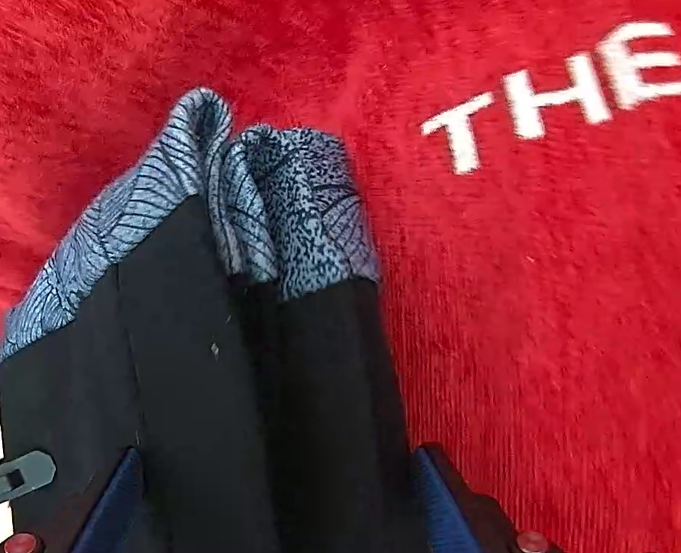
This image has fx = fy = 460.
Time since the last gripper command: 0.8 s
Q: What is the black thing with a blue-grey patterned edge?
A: A folded piece of fabric
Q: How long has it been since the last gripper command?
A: It has been 0.8 seconds since the last gripper command.
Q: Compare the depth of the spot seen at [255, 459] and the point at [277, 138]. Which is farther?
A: point at [277, 138]
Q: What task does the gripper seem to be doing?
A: It seems to be handling or folding a dark cloth item.
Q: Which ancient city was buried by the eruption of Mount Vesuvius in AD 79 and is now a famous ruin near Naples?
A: Pompeii was buried by the eruption of Mount Vesuvius in AD 79.
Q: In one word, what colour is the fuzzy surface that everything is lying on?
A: Red
